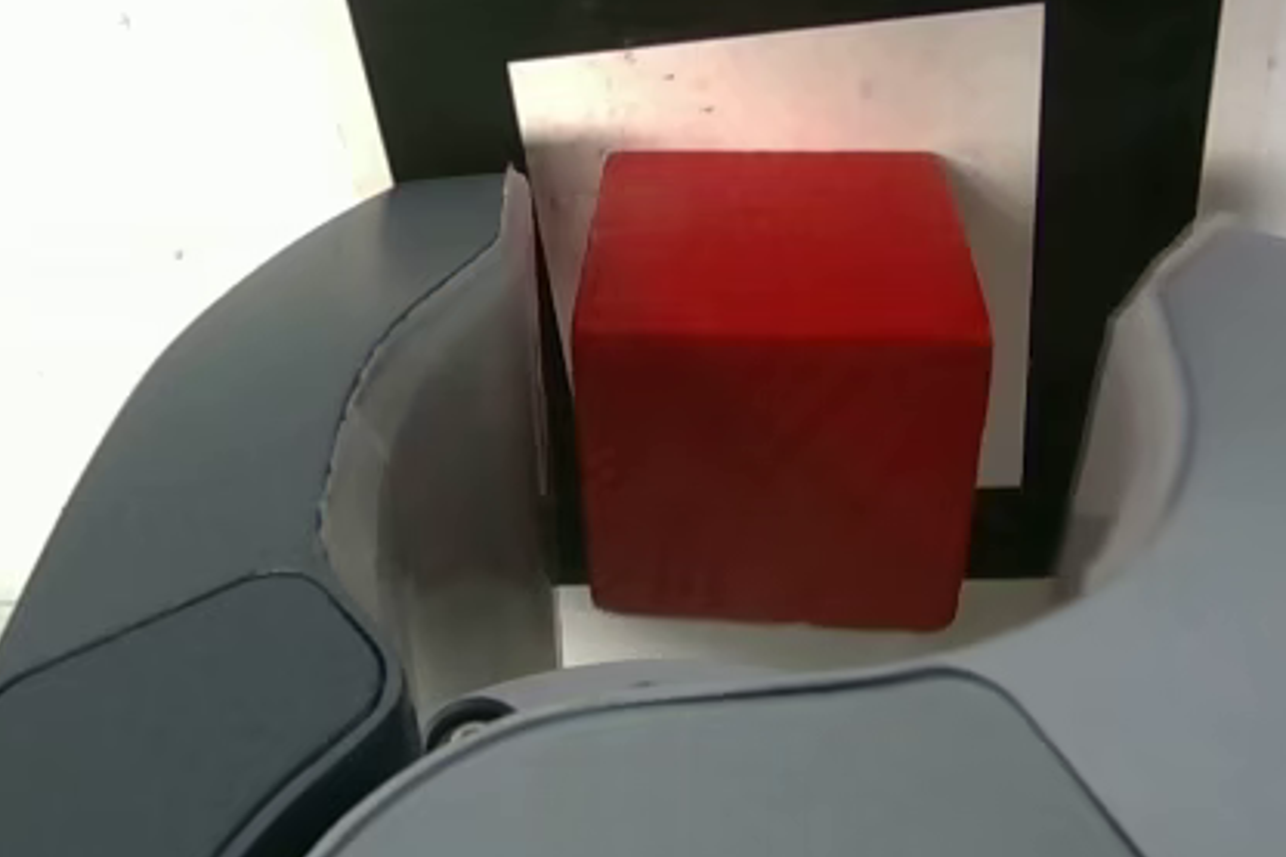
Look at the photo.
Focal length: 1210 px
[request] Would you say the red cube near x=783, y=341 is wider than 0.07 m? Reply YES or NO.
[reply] NO.
